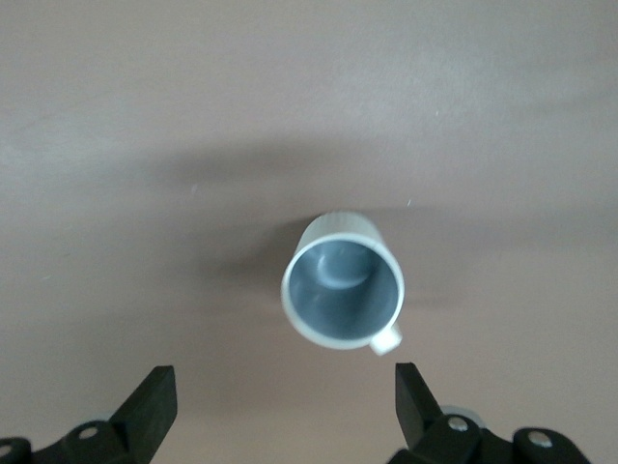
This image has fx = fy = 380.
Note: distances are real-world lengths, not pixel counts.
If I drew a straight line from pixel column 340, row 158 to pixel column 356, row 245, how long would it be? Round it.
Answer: 8 cm
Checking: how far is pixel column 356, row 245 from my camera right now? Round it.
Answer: 34 cm
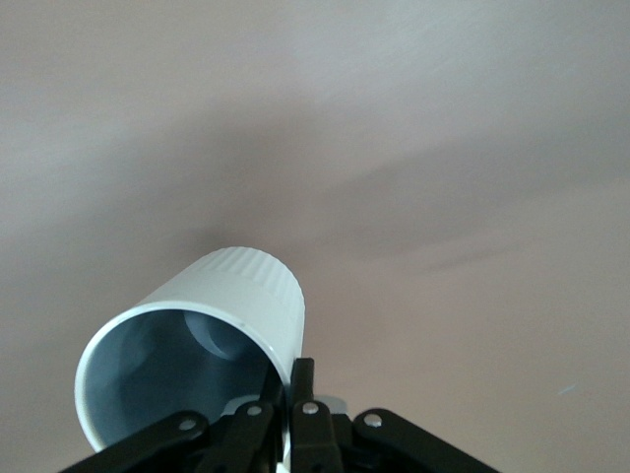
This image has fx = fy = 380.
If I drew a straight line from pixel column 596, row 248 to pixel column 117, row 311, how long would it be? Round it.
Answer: 45 cm
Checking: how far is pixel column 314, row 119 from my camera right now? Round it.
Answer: 30 cm
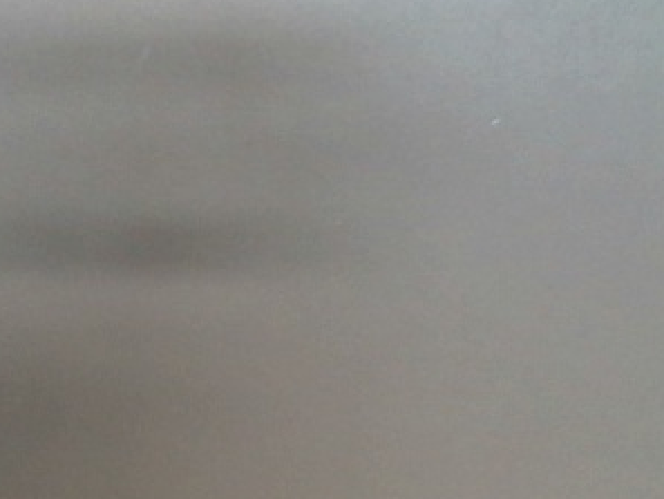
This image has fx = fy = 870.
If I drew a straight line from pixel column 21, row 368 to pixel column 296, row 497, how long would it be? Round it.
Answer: 19 cm
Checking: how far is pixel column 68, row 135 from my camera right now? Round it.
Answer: 48 cm
